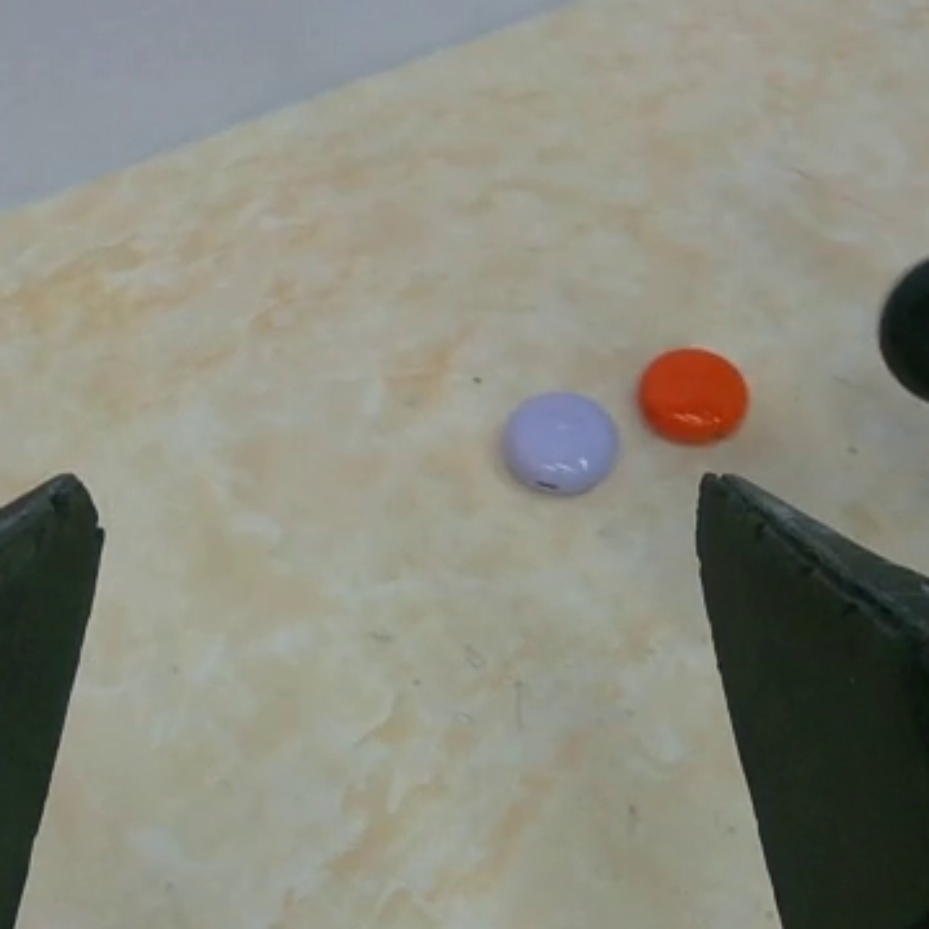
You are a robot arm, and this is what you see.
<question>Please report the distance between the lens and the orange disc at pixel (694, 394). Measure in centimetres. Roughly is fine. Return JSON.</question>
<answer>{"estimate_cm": 45}</answer>
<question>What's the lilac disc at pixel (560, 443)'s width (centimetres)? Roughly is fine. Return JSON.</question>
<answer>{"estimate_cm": 5}</answer>
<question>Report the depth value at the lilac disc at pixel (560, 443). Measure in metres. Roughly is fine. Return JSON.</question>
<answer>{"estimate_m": 0.44}</answer>
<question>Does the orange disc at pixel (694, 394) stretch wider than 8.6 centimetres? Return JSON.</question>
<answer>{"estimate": false}</answer>
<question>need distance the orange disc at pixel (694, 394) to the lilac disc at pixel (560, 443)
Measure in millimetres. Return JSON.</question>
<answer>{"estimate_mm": 67}</answer>
